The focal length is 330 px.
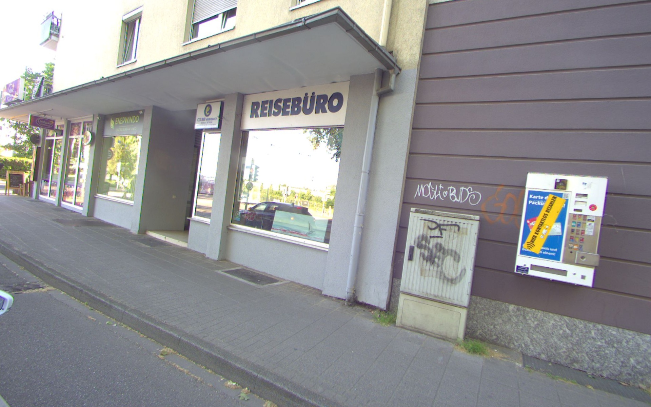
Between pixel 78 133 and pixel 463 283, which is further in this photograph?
pixel 78 133

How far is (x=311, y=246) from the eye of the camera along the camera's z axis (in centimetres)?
530

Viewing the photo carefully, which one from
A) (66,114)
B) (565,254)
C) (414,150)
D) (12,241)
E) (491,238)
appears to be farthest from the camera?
(66,114)

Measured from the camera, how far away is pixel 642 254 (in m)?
3.25

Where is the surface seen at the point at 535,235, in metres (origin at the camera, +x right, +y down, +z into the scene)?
(2.14, 0.22, 3.43)

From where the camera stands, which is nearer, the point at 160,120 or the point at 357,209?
the point at 357,209

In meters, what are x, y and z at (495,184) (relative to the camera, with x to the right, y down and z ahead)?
(1.95, -0.31, 3.86)

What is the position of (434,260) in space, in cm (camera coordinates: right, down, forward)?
(122, 53, 382)

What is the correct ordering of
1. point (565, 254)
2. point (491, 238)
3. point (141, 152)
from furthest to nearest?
point (141, 152) → point (491, 238) → point (565, 254)

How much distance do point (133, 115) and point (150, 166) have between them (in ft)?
6.38

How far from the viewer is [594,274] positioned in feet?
10.5

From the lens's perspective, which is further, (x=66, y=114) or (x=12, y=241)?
(x=66, y=114)

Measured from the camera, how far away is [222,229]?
646 centimetres

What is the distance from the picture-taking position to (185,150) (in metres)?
9.22

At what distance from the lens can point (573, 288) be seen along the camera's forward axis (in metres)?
3.47

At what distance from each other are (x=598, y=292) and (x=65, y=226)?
1069 centimetres

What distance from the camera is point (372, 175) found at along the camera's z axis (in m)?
4.56

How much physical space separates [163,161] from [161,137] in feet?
1.95

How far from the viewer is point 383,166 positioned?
448 centimetres

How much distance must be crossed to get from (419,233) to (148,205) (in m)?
7.36

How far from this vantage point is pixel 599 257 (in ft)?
10.3

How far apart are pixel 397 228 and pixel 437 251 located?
2.11ft

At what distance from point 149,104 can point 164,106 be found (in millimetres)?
358
